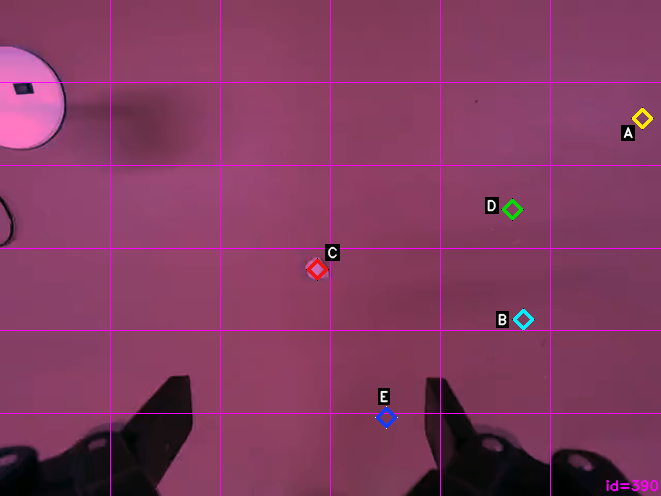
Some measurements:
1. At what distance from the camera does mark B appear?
About 63.7cm from the camera.
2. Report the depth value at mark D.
Somewhere near 61.1cm.
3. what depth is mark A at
Mark A sits about 59.3cm away.
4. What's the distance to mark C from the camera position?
Roughly 61.6cm from the viewpoint.
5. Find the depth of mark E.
I'd say 65.7cm.
